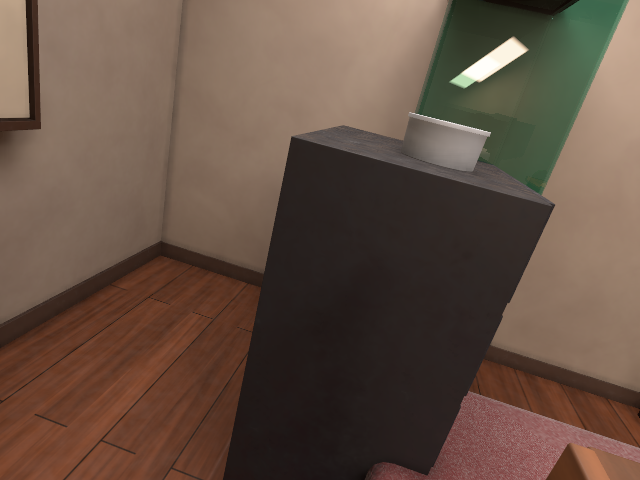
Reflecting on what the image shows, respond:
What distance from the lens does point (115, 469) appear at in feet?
3.729

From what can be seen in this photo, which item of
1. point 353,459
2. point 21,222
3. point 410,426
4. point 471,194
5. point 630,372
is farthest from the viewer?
point 630,372

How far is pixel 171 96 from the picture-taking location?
6.714ft

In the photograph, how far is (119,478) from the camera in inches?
43.93

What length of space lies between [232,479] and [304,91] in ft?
5.361

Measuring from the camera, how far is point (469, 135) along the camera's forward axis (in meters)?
0.806

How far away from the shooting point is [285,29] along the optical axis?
1.849 meters

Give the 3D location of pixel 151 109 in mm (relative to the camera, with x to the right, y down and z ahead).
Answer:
(-829, -642, 1918)

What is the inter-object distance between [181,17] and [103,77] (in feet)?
1.995

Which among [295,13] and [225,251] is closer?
[295,13]

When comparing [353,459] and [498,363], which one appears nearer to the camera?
[353,459]

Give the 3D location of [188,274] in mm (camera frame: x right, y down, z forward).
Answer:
(-758, 199, 2247)

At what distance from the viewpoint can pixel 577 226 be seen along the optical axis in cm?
184.3

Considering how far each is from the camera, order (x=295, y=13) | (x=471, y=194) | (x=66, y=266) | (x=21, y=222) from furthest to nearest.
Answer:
(x=295, y=13), (x=66, y=266), (x=21, y=222), (x=471, y=194)

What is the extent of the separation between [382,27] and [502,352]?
1.749m

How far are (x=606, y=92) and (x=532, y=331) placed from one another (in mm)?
1178

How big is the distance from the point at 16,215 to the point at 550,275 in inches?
90.51

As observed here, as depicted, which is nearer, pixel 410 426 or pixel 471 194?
pixel 471 194

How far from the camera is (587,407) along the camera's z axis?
1946 mm

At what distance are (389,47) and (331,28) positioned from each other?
28.4 centimetres

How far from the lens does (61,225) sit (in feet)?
5.183

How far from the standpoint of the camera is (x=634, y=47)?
1.590 metres

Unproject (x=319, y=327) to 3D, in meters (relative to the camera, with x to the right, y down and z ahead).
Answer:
(-0.001, 0.190, 0.847)
